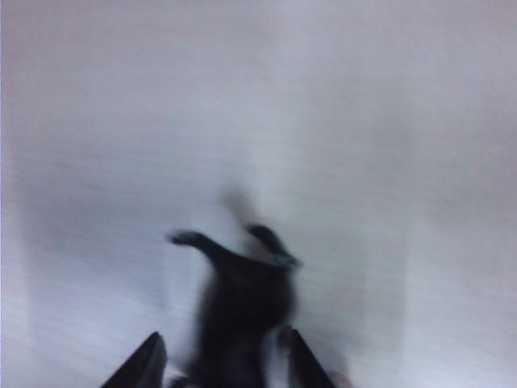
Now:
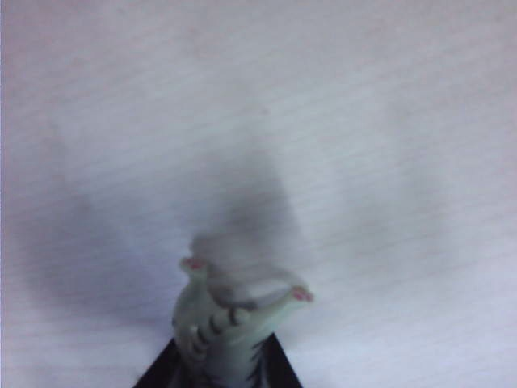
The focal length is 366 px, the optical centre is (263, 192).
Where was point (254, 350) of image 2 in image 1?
out of view
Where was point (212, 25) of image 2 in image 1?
[455, 205]
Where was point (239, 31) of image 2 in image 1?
[477, 221]
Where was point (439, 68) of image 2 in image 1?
out of view
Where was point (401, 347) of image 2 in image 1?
out of view
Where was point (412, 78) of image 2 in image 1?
out of view
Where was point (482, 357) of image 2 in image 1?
out of view
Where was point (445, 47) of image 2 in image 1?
out of view
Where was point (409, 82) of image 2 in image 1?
out of view
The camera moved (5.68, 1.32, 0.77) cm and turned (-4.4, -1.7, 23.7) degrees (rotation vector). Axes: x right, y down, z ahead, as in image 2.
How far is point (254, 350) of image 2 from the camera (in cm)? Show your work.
Same point in image 1: out of view, so can't triangulate
Depth ~ 9.2 cm
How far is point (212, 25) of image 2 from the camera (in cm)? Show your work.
Same point in image 1: (455, 205)
Lens distortion: small
Without the rotation = (455, 205) rotated by (4.4, 1.7, -23.7) degrees = (453, 95)
Parallax in x = 453 - 212 = 241 px
Pixels from centre = 453 - 263 = 190 px
Depth = (focal length * move right - pixels from centre * move ahead) / parallax = (366 * 5.68 - 190 * 0.77) / 241 = (2078.88 - 146.3) / 241 = 1932.58 / 241 = 8.0 cm
